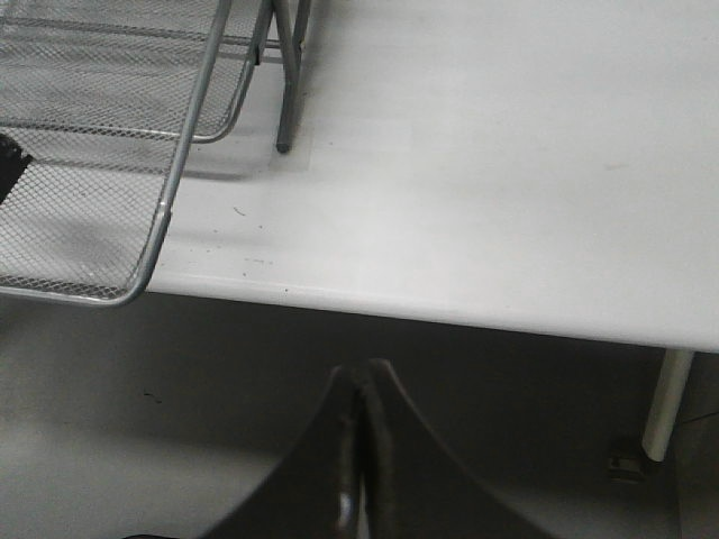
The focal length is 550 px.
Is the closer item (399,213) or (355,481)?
(355,481)

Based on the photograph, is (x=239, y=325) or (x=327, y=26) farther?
(x=239, y=325)

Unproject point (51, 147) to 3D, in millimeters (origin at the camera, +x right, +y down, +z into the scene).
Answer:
(-235, -84, 430)

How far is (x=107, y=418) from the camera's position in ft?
3.457

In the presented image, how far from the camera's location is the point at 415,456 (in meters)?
0.077

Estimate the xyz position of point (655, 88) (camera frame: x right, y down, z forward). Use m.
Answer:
(0.230, -0.129, 0.428)

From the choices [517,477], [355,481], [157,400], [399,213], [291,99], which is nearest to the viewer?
[355,481]

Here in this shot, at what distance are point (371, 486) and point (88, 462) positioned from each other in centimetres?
111.6

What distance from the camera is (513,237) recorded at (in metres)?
0.381

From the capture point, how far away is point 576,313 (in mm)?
357

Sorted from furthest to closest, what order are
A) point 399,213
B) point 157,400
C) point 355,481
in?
point 157,400
point 399,213
point 355,481

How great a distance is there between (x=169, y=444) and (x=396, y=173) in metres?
0.828

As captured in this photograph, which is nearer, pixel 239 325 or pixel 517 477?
pixel 517 477

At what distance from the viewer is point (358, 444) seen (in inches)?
3.30

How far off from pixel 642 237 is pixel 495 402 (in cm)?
66.5

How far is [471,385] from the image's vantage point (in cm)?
99.5

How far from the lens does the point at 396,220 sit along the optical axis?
391mm

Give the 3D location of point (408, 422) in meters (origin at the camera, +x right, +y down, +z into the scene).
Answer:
(0.008, 0.026, 0.086)

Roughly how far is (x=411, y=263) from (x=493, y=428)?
691 millimetres

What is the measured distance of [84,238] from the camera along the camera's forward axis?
1.297ft

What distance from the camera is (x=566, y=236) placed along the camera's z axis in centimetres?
38.0

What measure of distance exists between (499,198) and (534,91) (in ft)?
0.331

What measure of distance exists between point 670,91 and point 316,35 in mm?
282
